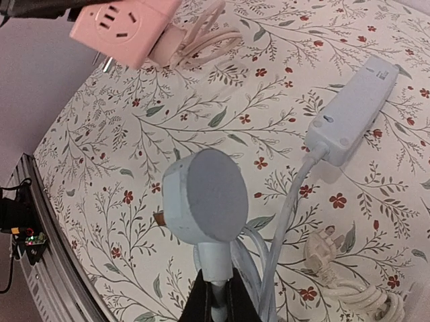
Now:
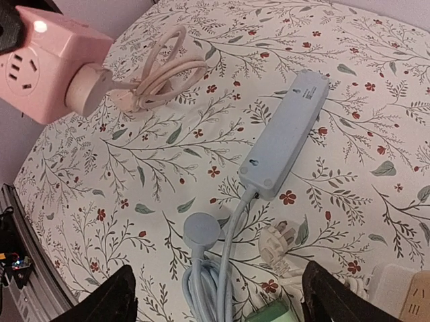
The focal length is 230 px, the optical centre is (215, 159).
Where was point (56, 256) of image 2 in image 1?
[73, 236]
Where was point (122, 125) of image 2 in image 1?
[158, 102]
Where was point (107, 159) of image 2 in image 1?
[139, 137]
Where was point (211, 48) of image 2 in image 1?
[260, 29]
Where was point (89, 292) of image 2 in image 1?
[106, 279]
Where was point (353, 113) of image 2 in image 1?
[408, 119]
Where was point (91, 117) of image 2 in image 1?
[123, 90]
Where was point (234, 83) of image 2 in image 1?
[286, 69]
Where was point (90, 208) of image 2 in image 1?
[116, 188]
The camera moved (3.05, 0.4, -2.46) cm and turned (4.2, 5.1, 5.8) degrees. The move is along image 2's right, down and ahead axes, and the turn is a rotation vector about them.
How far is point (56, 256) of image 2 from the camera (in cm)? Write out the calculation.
Same point in image 1: (73, 236)
Lens distortion: too large to triangulate
Depth by eye ≈ 29.1 cm
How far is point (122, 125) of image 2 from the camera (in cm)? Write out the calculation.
Same point in image 1: (158, 102)
Lens distortion: too large to triangulate
Depth by eye ≈ 36.2 cm
